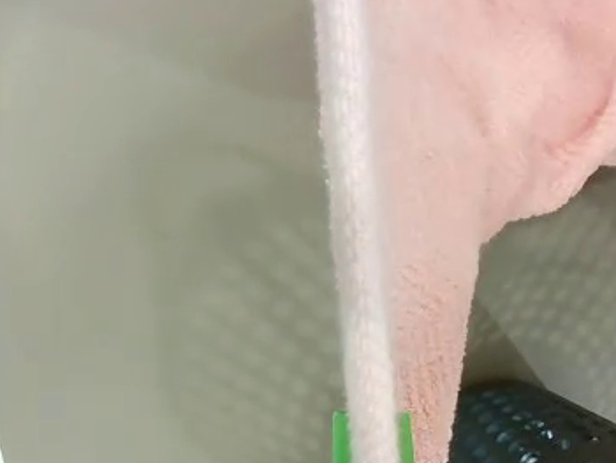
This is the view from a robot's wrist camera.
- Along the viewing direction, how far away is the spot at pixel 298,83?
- Roughly 48.3 centimetres from the viewpoint.
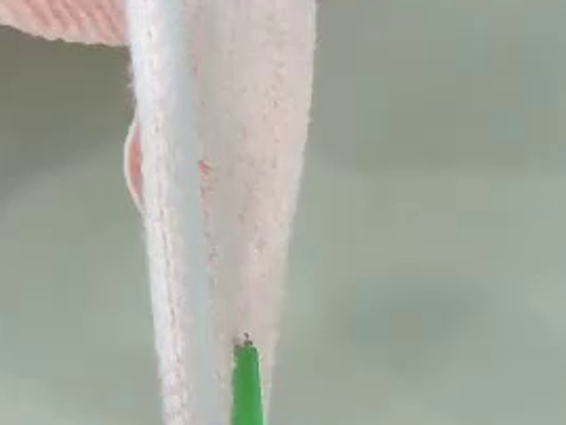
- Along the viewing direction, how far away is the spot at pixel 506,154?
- Roughly 48.5 centimetres from the viewpoint.
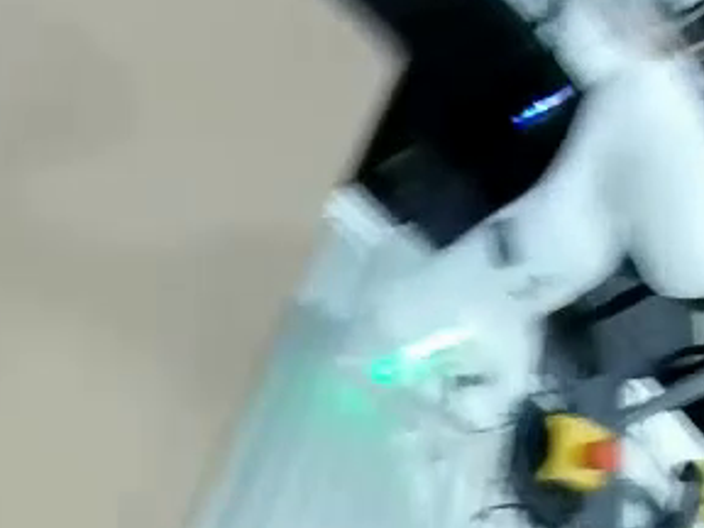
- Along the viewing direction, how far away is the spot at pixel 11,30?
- Roughly 61.8 centimetres from the viewpoint.
